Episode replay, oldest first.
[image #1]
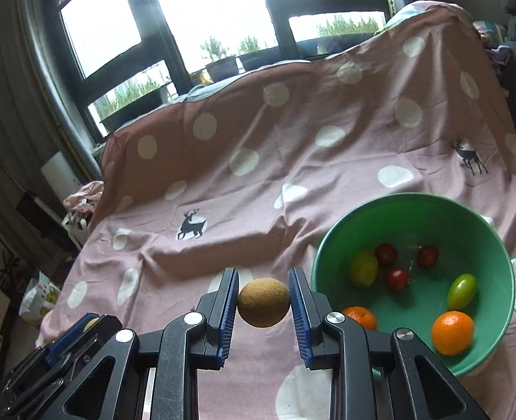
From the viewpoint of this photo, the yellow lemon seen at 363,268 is 22.8 cm away.
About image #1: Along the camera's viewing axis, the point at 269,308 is 10.3 cm out.
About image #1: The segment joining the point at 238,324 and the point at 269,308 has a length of 18.1 cm.
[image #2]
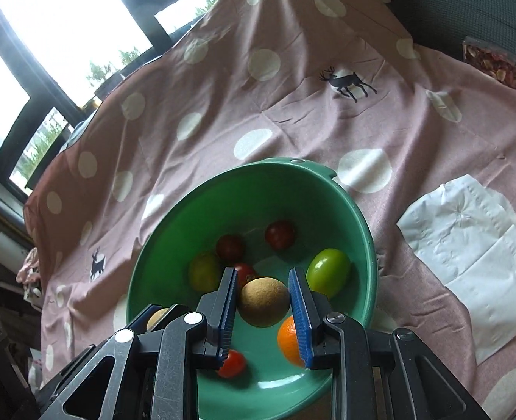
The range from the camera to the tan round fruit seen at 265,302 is 10.3 cm.
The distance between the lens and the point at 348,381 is 4.7 cm.
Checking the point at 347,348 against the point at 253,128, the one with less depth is the point at 347,348.
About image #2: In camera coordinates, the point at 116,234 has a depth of 40.5 cm.
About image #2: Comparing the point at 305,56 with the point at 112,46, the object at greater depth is the point at 112,46.
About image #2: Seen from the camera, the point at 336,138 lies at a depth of 27.7 cm.
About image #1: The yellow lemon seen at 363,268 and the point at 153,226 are 42.9 cm apart.
